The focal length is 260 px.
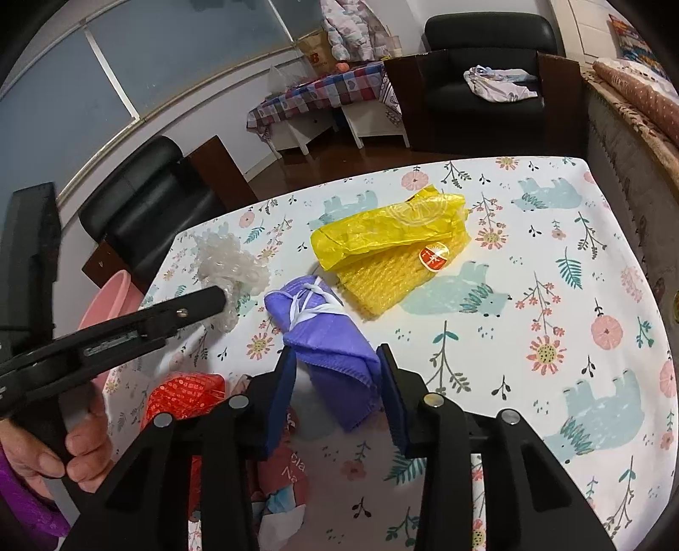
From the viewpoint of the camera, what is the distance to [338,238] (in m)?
0.143

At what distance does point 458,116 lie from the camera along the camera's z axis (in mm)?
892

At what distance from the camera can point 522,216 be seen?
0.146 meters

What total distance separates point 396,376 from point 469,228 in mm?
123

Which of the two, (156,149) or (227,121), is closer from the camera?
(156,149)

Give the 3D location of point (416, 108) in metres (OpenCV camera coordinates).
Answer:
(0.384, -0.861, 1.006)

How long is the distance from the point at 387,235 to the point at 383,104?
4.435ft

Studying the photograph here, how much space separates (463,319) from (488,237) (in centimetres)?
6.4

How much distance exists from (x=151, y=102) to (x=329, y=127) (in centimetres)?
147.1

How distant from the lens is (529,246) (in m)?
0.132

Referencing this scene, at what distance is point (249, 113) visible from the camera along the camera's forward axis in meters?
1.724

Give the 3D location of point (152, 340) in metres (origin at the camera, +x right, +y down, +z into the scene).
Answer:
(-0.085, 0.025, 0.096)

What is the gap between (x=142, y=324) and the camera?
93 mm

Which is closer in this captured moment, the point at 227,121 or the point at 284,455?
the point at 284,455

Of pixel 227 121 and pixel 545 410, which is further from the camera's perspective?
pixel 227 121

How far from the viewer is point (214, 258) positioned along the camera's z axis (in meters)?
0.191

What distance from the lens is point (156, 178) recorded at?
1237 mm
